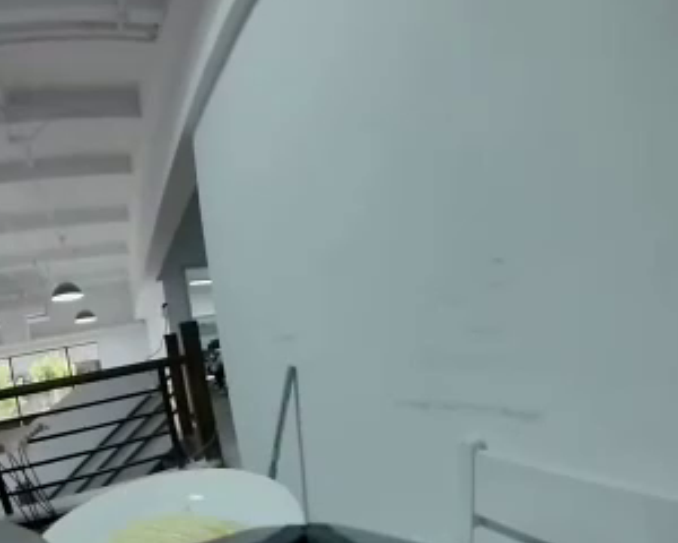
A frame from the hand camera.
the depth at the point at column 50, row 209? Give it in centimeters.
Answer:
About 395.0 centimetres.
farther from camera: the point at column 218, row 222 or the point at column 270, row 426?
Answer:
The point at column 218, row 222.
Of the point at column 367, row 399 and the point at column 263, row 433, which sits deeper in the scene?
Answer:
The point at column 263, row 433.
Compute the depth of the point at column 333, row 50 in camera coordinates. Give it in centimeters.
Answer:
About 69.9 centimetres.
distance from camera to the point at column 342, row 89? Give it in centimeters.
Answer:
About 68.0 centimetres.
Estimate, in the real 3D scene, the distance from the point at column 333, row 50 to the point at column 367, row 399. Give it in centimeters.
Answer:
About 72.7 centimetres.
